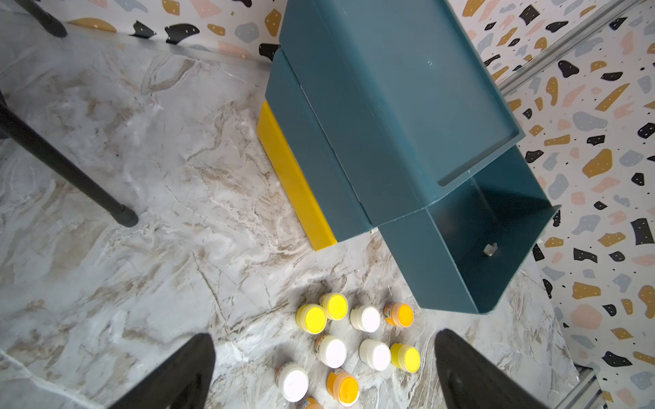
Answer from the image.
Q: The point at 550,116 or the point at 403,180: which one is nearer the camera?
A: The point at 403,180 is closest.
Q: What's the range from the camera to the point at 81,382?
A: Close to 223mm.
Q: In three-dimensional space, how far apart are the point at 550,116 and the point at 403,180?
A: Around 705mm.
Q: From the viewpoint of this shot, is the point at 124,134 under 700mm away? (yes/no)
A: Yes.
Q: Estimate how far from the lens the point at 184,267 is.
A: Looks like 283mm.
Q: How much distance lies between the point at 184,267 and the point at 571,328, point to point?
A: Close to 899mm.
